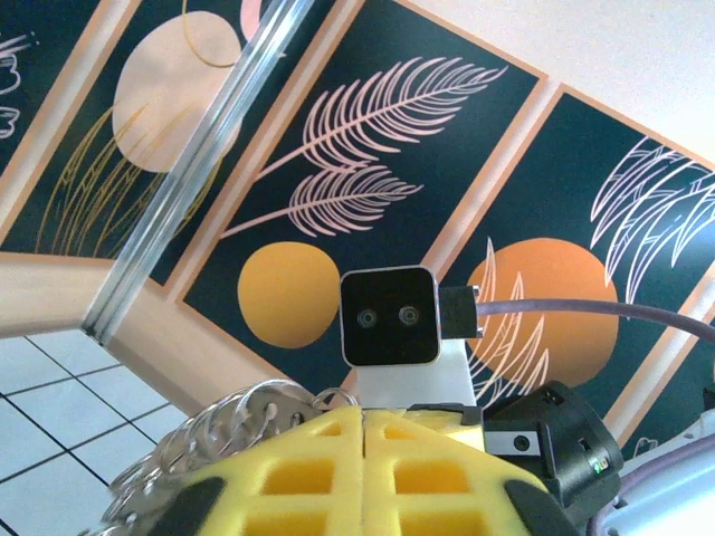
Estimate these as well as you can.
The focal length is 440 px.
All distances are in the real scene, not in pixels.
Please give distance of the spot at (513, 410) from the spot at (642, 212). Tell me briefly. About 54.6 centimetres, straight-line.
the spot at (67, 491) vs the spot at (498, 371), which is further away
Answer in a sentence. That would be the spot at (498, 371).
Quick one: depth of the spot at (94, 51)? Tell me briefly. Close to 49.6 centimetres.
How far does the spot at (513, 410) lie from the point of view of this shot? Answer in a sentence. The camera is 24.0 centimetres from the spot at (513, 410).
Tell me the distance from the viewpoint to the spot at (642, 212). Tell me briefly. 64.1 centimetres from the camera.
At what distance from the camera does the spot at (148, 85) appear? Tell me briefly. Around 58.8 centimetres.
